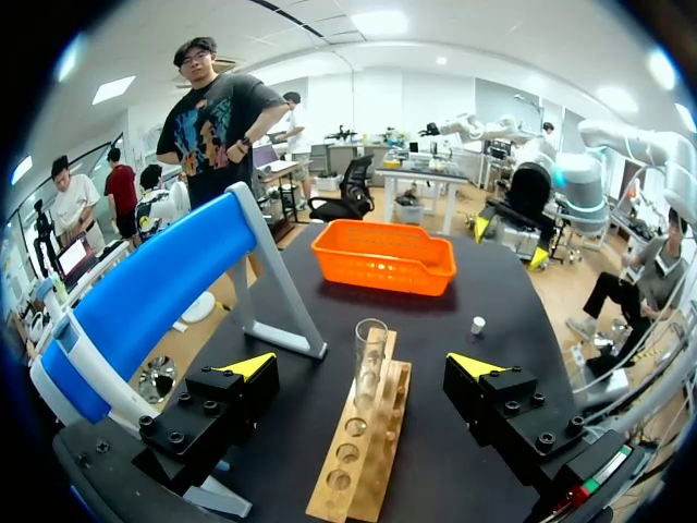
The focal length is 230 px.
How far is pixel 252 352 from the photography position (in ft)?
1.168

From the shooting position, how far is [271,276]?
0.270 m

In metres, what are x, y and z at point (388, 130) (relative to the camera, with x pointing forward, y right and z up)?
(3.444, 0.503, 2.463)

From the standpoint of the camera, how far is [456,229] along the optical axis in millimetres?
2507

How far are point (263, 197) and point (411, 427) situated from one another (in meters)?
2.779

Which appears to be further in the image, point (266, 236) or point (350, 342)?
point (350, 342)

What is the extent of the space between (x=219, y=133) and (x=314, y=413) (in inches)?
41.44

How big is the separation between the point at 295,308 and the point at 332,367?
117mm

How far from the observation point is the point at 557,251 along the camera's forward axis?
2058 mm

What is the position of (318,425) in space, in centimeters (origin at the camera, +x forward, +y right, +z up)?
(26.2, -5.5, -20.8)

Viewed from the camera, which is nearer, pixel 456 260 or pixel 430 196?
pixel 456 260

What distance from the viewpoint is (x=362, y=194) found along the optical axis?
192.8cm

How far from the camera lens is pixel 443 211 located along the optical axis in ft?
9.823

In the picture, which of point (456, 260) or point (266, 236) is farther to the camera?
point (456, 260)

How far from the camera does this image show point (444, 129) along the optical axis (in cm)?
136.9

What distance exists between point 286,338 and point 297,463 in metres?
0.209

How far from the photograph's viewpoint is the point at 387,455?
21.4 centimetres
